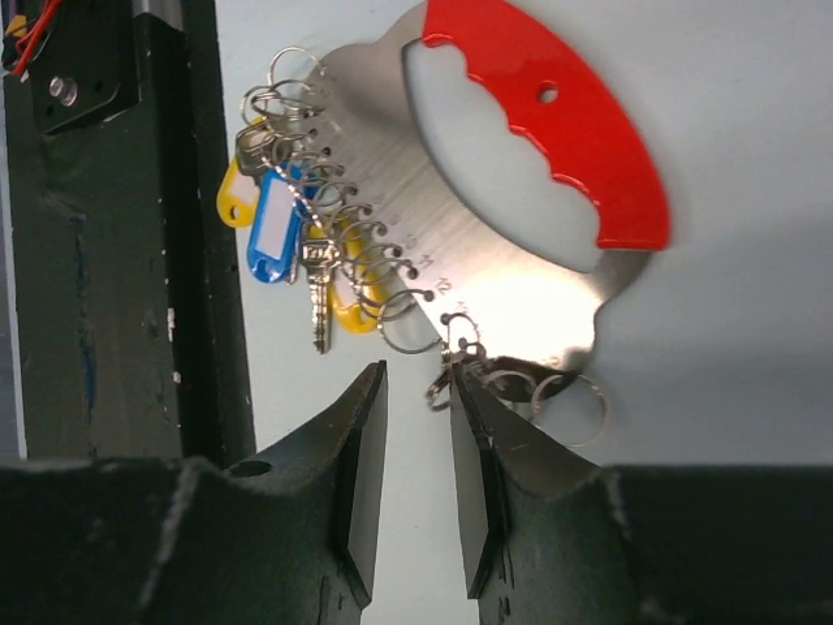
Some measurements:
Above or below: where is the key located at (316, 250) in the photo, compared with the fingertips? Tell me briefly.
The key located at (316, 250) appears above the fingertips in the photo.
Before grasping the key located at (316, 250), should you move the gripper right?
no
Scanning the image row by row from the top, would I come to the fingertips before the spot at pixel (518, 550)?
Yes.
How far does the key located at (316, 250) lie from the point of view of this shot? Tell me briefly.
About 19.7 cm from the camera.
